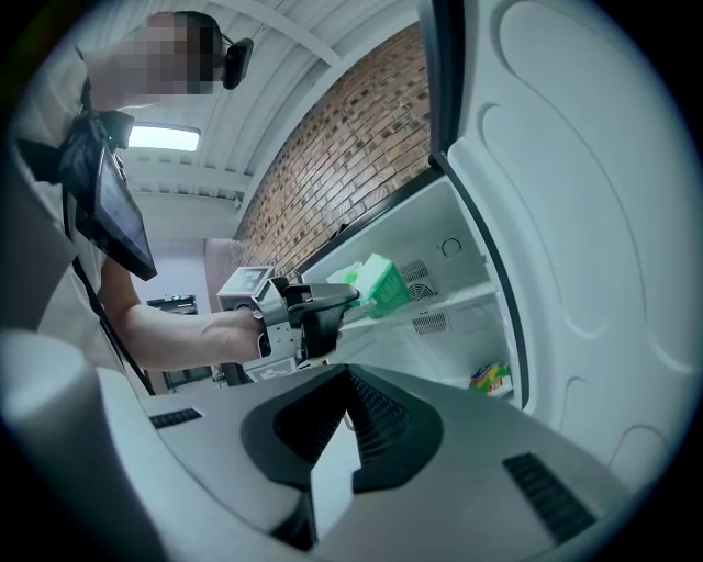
Q: Point <309, 253> vs point <213, 210>: is the first one nearer the camera?
[A] No
[B] Yes
A: B
Q: depth of point <275, 200>
[A] 11 inches
[B] 45 inches
[C] 18 inches
[D] 28 inches
A: B
Q: What's the depth to point <342, 274>?
[A] 28 inches
[B] 18 inches
[C] 12 inches
A: C
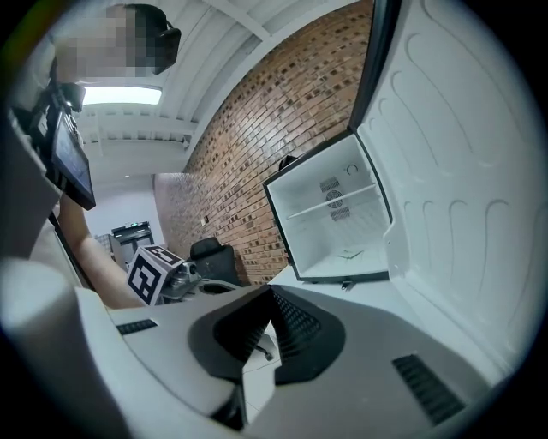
Q: Point <177, 197> vs point <169, 216>: is the first one nearer the camera?
[A] Yes
[B] No
A: A
Q: depth of point <289, 323>
[A] 3 inches
[B] 2 inches
A: A
Q: What's the depth to point <327, 136>?
[A] 47 inches
[B] 24 inches
[C] 178 inches
[D] 92 inches
A: B
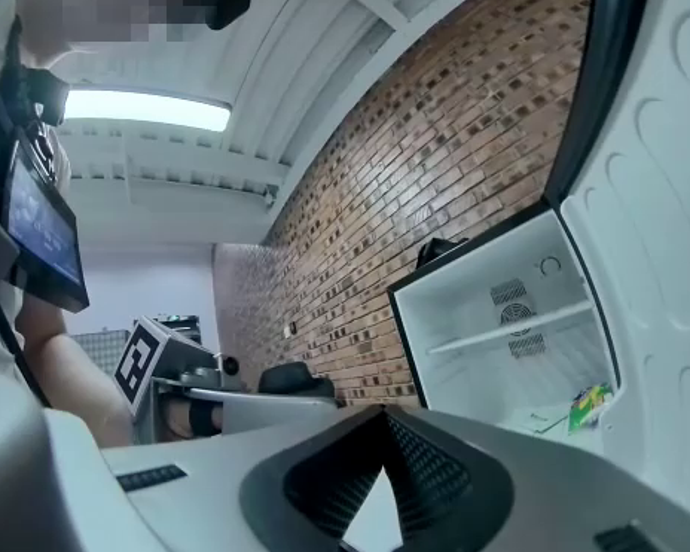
Q: Point <403, 222> vs point <463, 179>: is the first one nearer the camera?
[A] Yes
[B] No
A: B
Q: depth of point <434, 113>
[A] 30 inches
[B] 11 inches
[C] 18 inches
A: A
Q: What's the depth to point <353, 84>?
[A] 76 inches
[B] 47 inches
A: B
